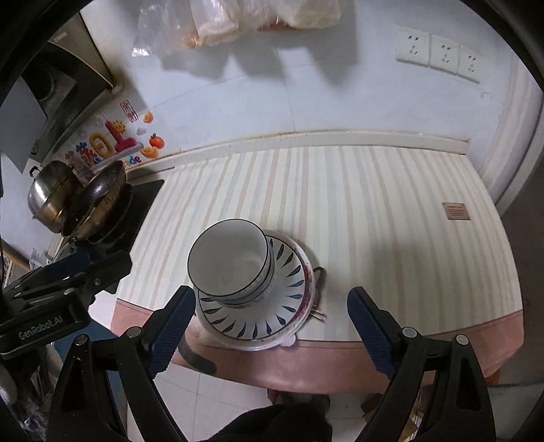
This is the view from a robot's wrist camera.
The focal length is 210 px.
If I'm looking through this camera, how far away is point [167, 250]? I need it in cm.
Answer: 44.9 cm
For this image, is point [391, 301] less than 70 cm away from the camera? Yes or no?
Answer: yes
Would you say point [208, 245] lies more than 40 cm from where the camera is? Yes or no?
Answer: no
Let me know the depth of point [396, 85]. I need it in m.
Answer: 0.335 m
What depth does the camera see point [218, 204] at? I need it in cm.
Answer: 48.8 cm
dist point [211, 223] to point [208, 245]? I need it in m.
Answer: 0.182 m
